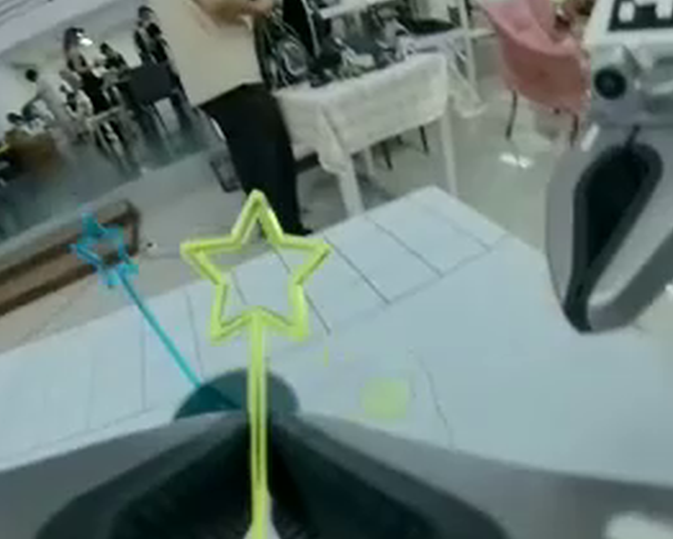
- Depth ordering question: the surface at (206, 411) in front of the surface at (106, 206) relative to the camera? Format: JSON
- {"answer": true}
- Which of the two, the surface at (396, 260) or the surface at (535, 396), is further from the camera? Format: JSON
- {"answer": "surface at (396, 260)"}
- Distance of the surface at (29, 11) from the lens? Answer in meters. Format: JSON
- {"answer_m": 3.313}
- Has the surface at (399, 517) got more than 0.1 meters of space between it and the camera? Format: JSON
- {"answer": false}
- How much is the distance from the surface at (399, 517) to the surface at (29, 11)? Answer in meters. Format: JSON
- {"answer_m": 6.076}
- Depth to the surface at (19, 309), please. Answer in meters. Format: JSON
- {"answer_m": 2.134}
